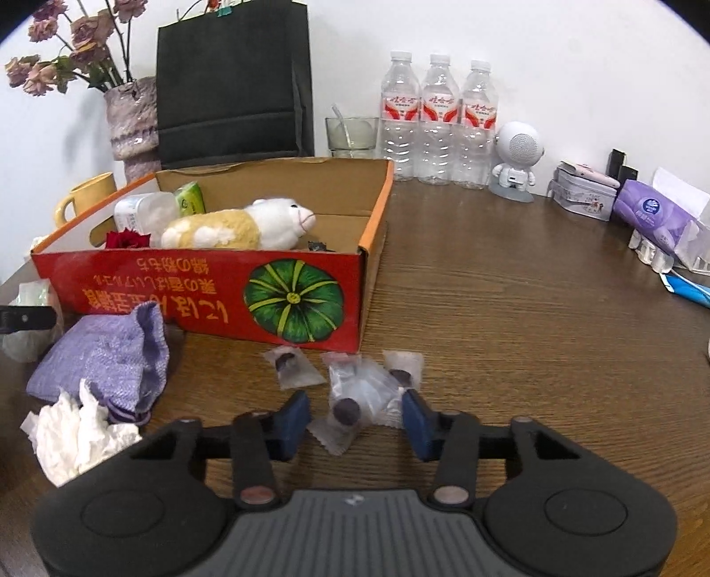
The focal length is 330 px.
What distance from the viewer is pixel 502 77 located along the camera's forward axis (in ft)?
1.340

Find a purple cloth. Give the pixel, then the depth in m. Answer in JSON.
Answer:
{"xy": [106, 355], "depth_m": 0.161}

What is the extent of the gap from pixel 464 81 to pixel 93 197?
0.664 m

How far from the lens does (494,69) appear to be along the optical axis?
1.321 feet

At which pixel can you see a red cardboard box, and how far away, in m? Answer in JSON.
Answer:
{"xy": [177, 289], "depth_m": 0.189}

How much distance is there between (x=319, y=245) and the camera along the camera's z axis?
11.63 inches

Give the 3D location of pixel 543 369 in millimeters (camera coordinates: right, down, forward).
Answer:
(124, 33, 193)

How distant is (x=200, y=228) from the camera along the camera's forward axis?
222 mm

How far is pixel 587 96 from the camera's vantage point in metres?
0.383

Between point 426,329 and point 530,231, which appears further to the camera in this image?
point 530,231

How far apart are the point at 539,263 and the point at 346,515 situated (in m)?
0.334

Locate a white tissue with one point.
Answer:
(75, 435)

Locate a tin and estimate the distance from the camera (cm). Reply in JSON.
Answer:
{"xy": [581, 195], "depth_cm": 43.7}

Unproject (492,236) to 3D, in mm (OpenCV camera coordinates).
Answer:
(158, -96, 352)

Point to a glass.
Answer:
[350,135]

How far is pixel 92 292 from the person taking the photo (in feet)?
0.682

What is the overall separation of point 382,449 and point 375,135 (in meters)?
0.487

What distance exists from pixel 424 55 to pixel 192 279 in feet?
1.703

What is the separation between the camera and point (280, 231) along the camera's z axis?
0.870 ft

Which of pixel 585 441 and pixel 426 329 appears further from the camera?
pixel 426 329

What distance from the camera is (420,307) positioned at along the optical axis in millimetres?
243

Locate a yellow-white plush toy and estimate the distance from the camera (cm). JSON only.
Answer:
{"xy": [234, 226], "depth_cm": 23.0}

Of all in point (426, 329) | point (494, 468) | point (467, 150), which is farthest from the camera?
point (467, 150)
